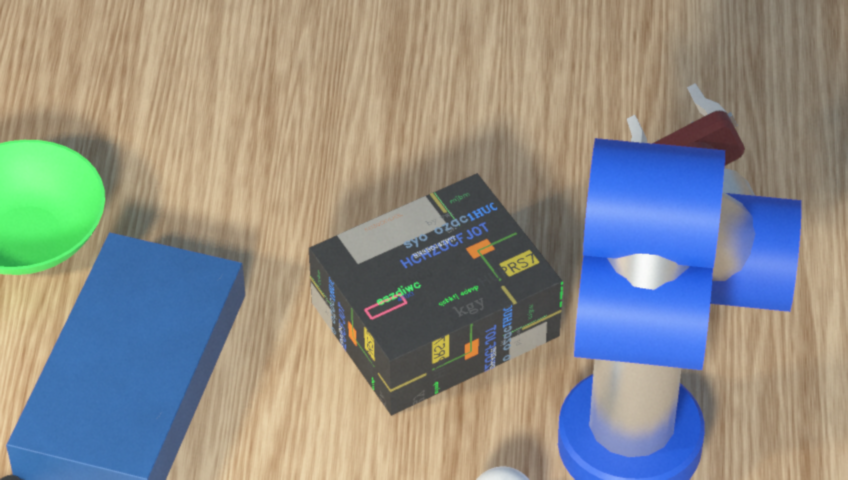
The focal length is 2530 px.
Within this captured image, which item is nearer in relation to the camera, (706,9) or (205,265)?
(205,265)

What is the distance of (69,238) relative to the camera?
236.5cm

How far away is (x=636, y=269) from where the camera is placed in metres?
2.017

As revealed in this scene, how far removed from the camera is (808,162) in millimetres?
2429

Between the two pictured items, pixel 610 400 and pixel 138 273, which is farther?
pixel 138 273

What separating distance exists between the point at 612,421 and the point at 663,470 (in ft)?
0.217

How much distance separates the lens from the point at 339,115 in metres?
2.470

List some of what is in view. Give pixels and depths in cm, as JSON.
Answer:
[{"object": "box", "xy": [435, 293], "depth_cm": 222.5}]

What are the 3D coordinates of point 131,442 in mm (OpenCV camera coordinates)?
(-250, 173, 2163)

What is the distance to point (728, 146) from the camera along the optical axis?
224.4 cm

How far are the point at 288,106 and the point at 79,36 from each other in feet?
0.768

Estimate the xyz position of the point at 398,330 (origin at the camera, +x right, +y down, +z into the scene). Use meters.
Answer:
(-0.022, 0.079, 2.199)

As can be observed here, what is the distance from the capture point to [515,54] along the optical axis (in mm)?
2522

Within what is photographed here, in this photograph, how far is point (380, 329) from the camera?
220.0cm

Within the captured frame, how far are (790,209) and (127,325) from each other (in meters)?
0.593

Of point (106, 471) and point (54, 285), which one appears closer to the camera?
point (106, 471)

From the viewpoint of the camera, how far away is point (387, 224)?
2275 mm

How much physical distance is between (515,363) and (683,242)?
327 millimetres
